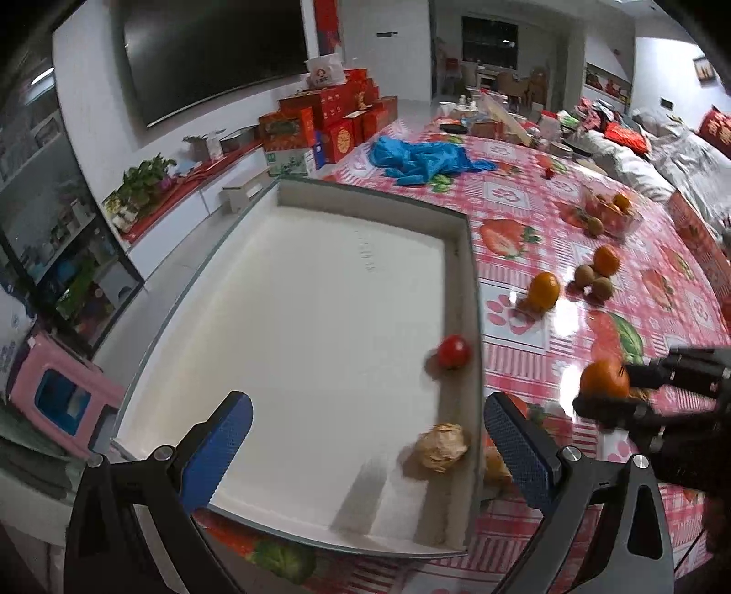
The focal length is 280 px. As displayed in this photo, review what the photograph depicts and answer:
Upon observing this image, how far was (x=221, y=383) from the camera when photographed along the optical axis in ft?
0.558

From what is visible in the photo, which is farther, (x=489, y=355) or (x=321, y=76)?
(x=321, y=76)

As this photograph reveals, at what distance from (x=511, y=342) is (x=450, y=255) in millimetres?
109

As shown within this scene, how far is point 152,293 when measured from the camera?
1.088 meters

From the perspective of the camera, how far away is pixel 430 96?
338.4 centimetres

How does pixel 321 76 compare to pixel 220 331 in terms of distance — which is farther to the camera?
pixel 321 76

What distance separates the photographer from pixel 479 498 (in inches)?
4.64

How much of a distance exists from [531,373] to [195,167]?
1.911 m

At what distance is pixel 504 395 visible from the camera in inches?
3.92

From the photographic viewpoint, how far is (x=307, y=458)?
154 millimetres

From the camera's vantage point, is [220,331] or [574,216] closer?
[220,331]

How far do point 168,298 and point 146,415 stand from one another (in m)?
1.226

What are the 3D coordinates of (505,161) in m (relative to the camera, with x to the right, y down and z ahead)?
(0.283, -0.311, 0.469)

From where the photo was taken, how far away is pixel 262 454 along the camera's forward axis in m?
0.150

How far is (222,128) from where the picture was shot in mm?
1463

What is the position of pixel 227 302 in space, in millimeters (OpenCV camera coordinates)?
(-114, -8, 209)

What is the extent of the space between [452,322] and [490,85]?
5.216 m
